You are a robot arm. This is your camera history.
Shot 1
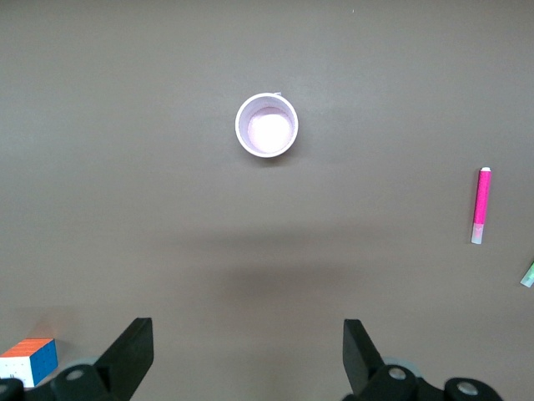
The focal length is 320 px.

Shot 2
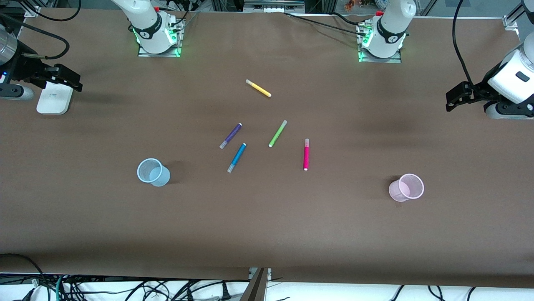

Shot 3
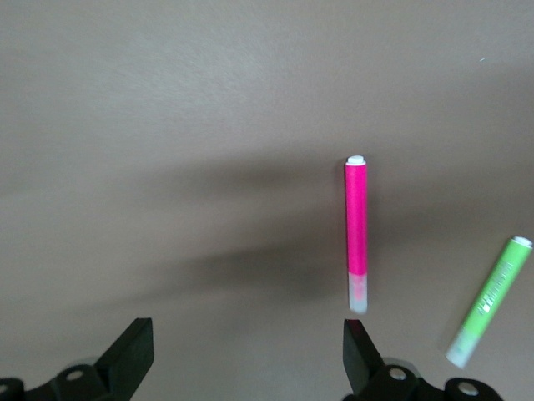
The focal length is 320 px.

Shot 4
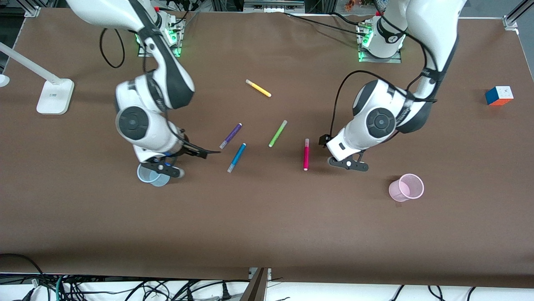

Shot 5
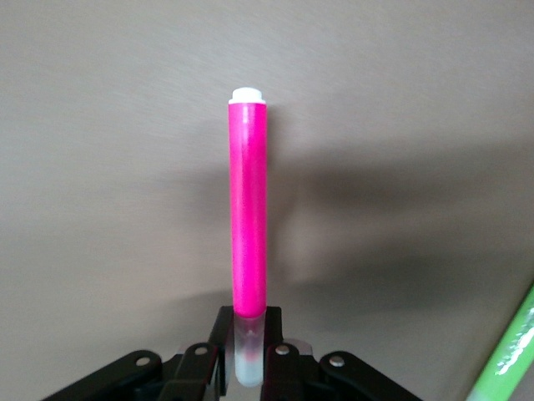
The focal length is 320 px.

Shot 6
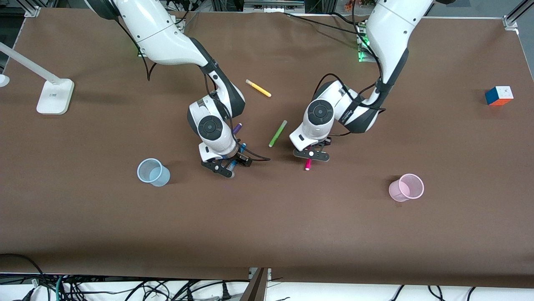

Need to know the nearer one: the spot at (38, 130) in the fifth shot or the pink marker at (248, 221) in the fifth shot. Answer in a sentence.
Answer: The pink marker at (248, 221) in the fifth shot sits closer.
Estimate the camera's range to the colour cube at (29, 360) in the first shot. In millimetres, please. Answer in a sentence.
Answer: Its depth is about 574 millimetres.
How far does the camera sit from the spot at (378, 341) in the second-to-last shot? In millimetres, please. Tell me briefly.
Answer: Estimated at 184 millimetres.
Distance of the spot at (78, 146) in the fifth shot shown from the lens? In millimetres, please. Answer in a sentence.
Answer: It's roughly 169 millimetres from the lens.
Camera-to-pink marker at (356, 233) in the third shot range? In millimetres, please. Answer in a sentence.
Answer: The camera is 259 millimetres from the pink marker at (356, 233) in the third shot.
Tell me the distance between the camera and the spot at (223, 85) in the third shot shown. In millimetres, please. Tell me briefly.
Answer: Depth: 228 millimetres.
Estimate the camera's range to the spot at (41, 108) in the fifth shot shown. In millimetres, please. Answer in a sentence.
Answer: I'd say 166 millimetres.
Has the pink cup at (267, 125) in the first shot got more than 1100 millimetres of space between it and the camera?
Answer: No.
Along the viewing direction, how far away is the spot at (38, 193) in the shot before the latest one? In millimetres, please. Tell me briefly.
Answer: 177 millimetres or so.
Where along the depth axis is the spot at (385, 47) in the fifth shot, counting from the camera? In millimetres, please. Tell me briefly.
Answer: About 148 millimetres.
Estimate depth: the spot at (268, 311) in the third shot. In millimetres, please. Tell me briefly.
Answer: Somewhere near 279 millimetres.
